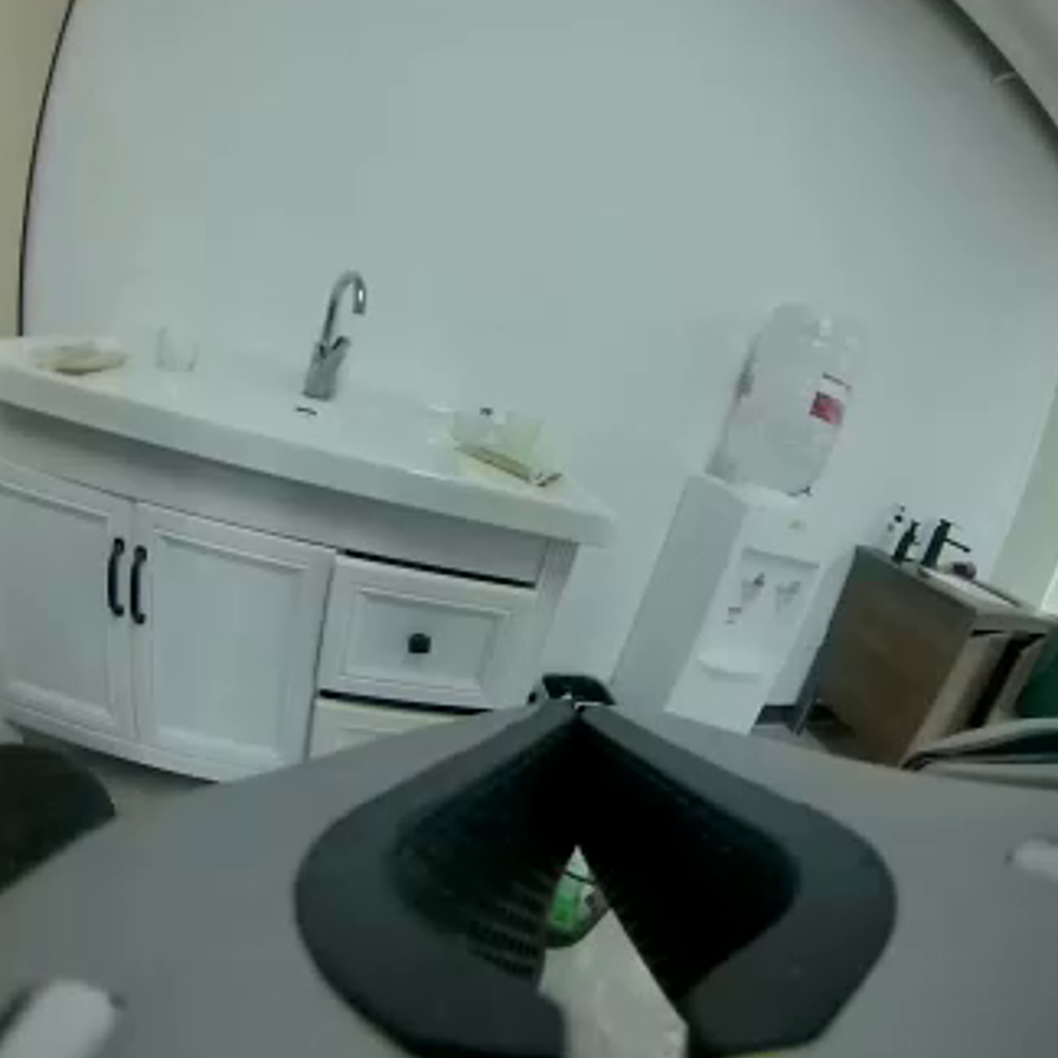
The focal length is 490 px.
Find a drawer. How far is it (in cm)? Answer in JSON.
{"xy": [409, 635], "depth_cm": 67.2}
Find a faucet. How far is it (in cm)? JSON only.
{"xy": [328, 357], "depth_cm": 86.8}
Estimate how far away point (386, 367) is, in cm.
100.2
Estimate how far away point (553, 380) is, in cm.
111.4
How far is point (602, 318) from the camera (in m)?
1.11
